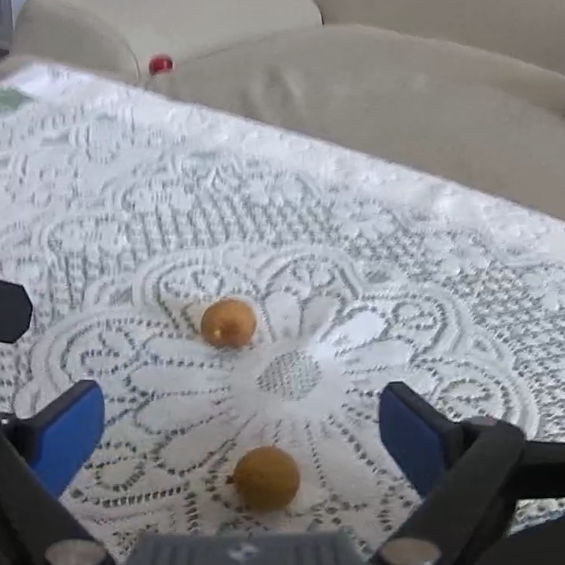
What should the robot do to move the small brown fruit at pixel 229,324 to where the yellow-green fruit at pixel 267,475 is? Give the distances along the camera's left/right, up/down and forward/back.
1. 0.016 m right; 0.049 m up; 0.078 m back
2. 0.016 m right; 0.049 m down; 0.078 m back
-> 2
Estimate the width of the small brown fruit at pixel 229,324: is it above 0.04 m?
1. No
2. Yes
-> 1
